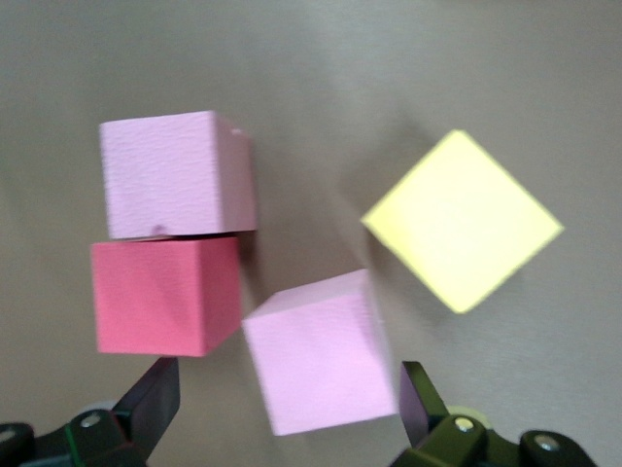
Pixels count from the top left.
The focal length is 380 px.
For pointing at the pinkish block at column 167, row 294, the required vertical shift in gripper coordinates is up.
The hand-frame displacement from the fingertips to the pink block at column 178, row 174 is 0.06 m left, 0.09 m up and 0.03 m forward.
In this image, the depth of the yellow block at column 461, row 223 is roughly 0.17 m.
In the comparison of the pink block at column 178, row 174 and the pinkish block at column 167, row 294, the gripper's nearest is the pinkish block.
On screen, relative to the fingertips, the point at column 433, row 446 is lower.
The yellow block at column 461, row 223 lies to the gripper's right.
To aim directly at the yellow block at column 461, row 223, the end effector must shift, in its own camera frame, up.
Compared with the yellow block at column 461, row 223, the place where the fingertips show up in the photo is lower.
